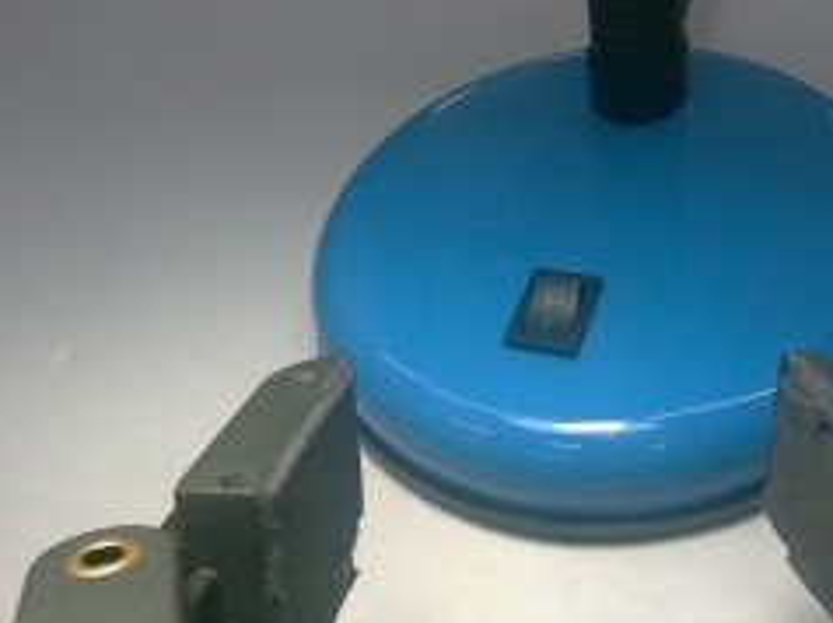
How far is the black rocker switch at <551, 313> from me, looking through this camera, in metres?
Measured from the camera, the black rocker switch at <551, 313> is 0.152 metres away.
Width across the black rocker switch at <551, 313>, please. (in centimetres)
The width across the black rocker switch at <551, 313> works out to 1.4 centimetres.
